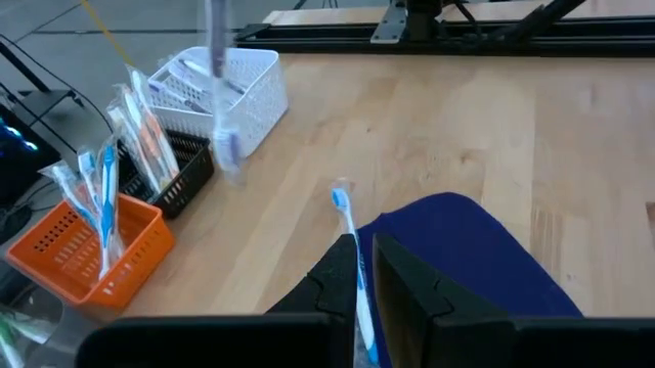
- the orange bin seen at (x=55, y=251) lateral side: left
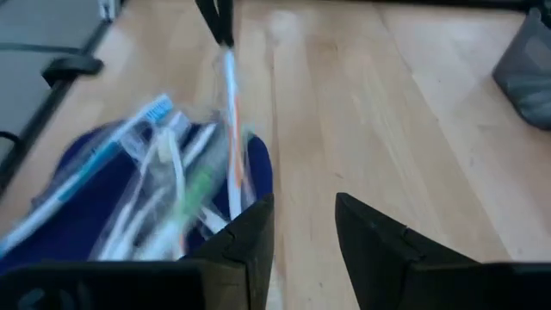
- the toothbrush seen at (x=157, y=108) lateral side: left
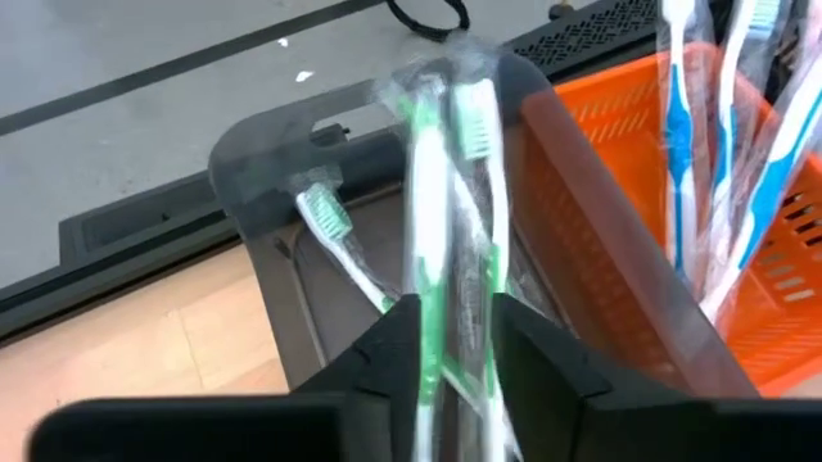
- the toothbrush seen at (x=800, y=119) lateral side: right
